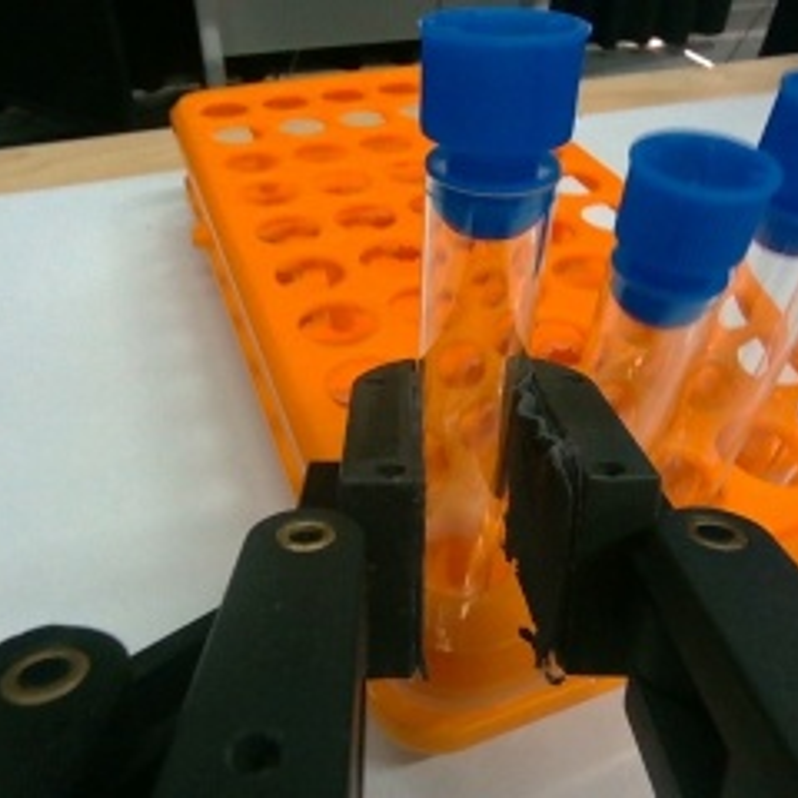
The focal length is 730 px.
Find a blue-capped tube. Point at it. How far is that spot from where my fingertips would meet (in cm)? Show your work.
Where the fingertips would meet: at (460, 448), depth ≈ 11.4 cm
Blue-capped tube: at (713, 174), depth ≈ 8.2 cm
Forward = object depth - fingertip depth = 8.2 - 11.4 = -3.2 cm
Right of the fingertips ≈ 2.6 cm
Down from the fingertips ≈ -3.3 cm
Distance = √(forward² + right² + down²) = √((-3.2)² + 2.6² + (-3.3)²) = 5.3 cm
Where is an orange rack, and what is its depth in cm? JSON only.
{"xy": [304, 147], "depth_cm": 23.9}
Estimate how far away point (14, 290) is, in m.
0.257
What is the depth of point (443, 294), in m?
0.077
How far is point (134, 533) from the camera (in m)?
0.183
